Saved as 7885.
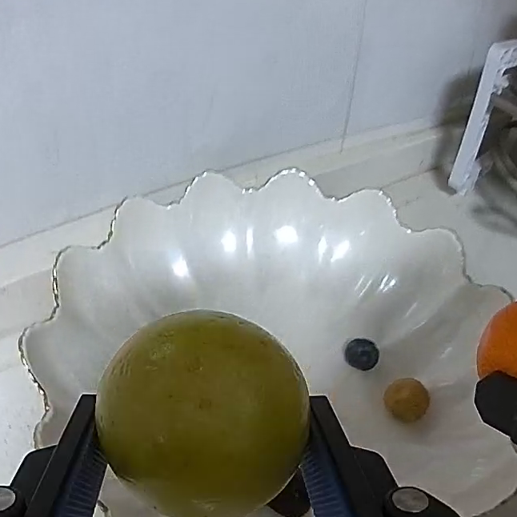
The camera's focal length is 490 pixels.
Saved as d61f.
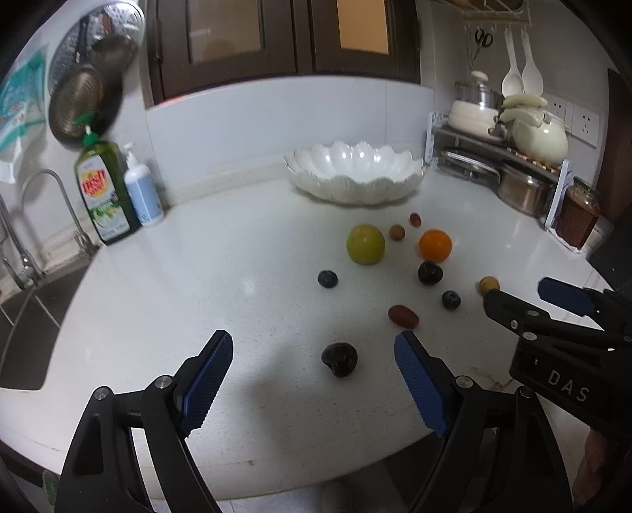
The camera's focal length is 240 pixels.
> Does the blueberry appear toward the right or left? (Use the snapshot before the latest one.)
Right.
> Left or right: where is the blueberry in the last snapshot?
Right.
